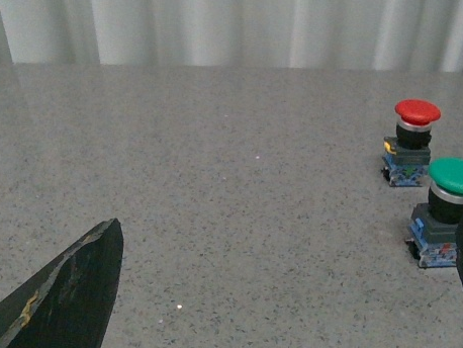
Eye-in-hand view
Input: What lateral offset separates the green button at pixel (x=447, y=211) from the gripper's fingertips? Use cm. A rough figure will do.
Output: 13 cm right.
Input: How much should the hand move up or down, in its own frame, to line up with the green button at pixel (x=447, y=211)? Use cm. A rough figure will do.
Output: You'd move 11 cm down.
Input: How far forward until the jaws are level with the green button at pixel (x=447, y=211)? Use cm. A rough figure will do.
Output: 13 cm ahead.
